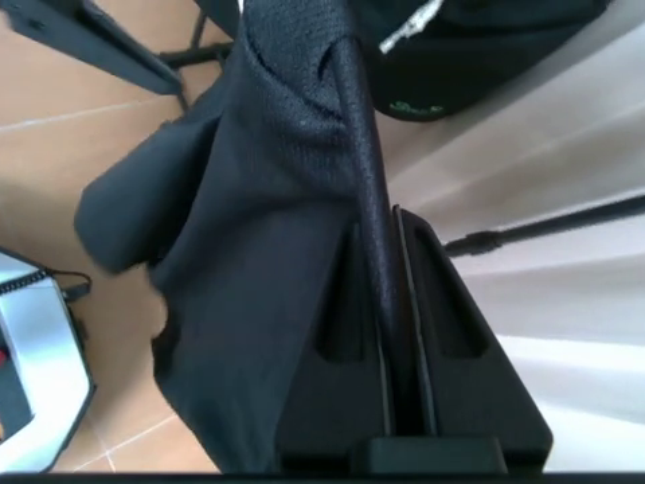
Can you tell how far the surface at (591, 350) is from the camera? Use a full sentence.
The distance from the camera to the surface at (591, 350) is 28.2 inches.

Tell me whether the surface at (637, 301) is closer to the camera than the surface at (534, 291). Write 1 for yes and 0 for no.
1

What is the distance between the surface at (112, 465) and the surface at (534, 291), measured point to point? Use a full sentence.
A straight line from the surface at (112, 465) to the surface at (534, 291) would be 40.6 inches long.

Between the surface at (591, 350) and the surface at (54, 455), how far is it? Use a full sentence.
Going straight from the surface at (54, 455) to the surface at (591, 350) covers 38.0 inches.

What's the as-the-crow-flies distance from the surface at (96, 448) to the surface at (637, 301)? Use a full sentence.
The segment joining the surface at (96, 448) and the surface at (637, 301) has a length of 45.5 inches.

